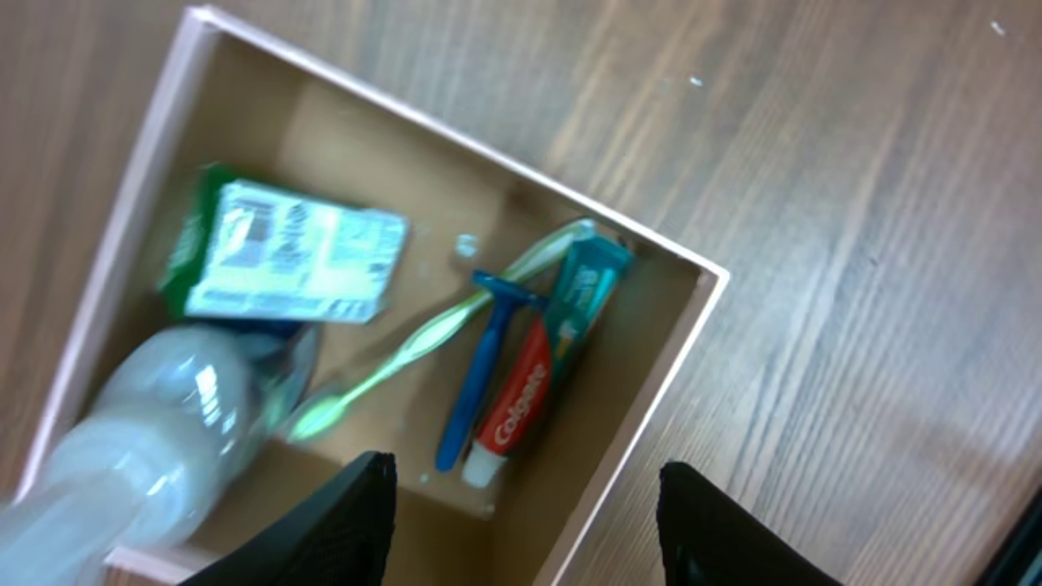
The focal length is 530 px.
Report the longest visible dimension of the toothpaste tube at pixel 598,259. Probably 149 millimetres.
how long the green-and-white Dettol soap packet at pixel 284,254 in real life 86 millimetres end to end.
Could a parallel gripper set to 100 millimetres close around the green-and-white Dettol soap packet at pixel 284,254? yes
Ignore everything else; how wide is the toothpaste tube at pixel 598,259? I'd put it at 25 millimetres.
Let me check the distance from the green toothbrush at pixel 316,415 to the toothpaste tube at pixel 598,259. approx 162 millimetres
